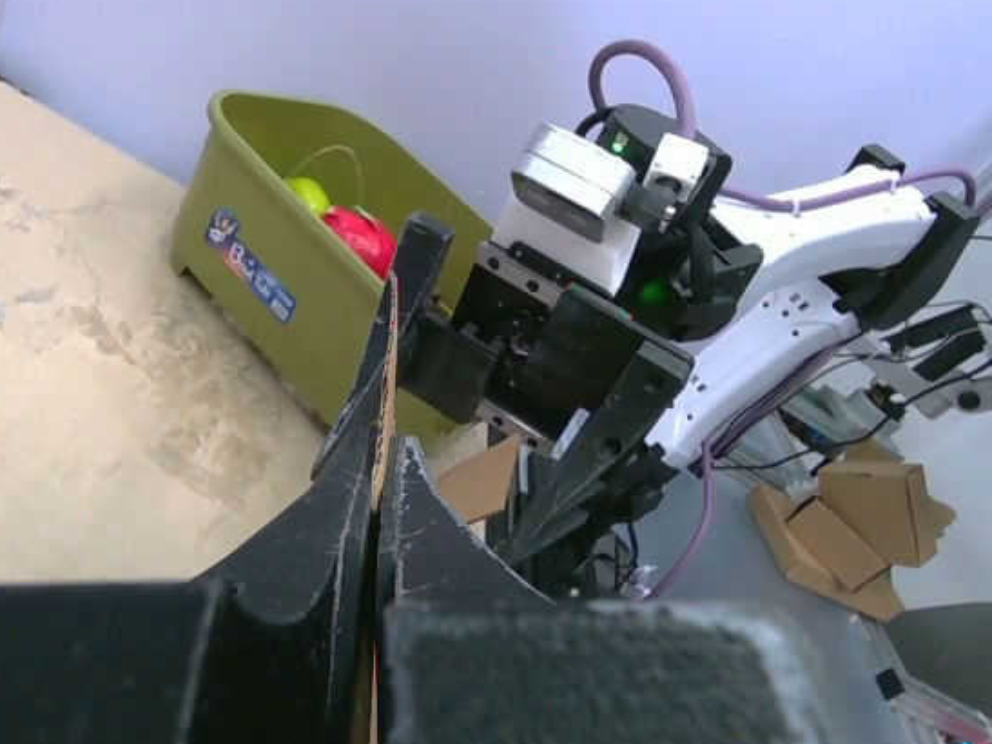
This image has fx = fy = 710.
Query: After a left-right mirror of this image, would the green bin at (249, 238) sit in the right or left half?
Result: right
Query: Of the two upright gridlines in a rule-of-thirds overlay, which one, left or right, is more distant from the paper box at (880, 498)?
Result: left
Query: If a spotlight crossed the photo starting at the left edge, would it light the paper box at (880, 498) after or before lighting the centre?
Result: after
